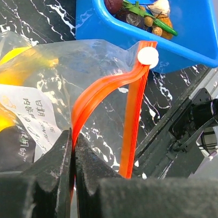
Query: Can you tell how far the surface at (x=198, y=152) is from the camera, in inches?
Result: Around 23.0 inches.
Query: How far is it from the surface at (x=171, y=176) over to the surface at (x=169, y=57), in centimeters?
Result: Around 24.5 centimeters.
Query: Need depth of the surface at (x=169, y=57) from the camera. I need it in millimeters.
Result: Around 464 millimeters.
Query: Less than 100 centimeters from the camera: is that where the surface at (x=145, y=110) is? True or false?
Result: True.
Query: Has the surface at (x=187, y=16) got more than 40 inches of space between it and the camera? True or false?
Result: False.
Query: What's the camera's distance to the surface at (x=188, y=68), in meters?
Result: Around 0.656 meters.
